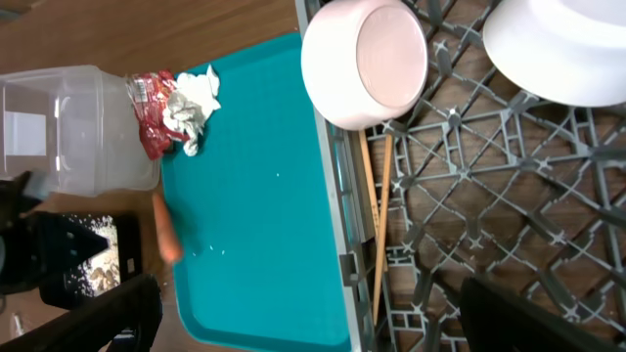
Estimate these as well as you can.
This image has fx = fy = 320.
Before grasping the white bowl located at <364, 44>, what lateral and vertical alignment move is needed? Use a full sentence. To aim the arm at the white bowl located at <364, 44>, jog it 0.040 m right and 0.061 m up.
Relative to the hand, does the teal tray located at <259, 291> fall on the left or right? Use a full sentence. Relative to the gripper, the teal tray located at <259, 291> is on the left.
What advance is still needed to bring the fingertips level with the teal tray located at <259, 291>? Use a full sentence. The remaining forward travel before the fingers are even with the teal tray located at <259, 291> is 0.264 m.
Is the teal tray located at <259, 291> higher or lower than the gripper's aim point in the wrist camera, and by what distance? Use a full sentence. To line the gripper up with the teal tray located at <259, 291> in its own frame, it must move 0.264 m down.
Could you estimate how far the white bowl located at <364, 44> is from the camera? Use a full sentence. The white bowl located at <364, 44> appears at a camera distance of 0.240 m.
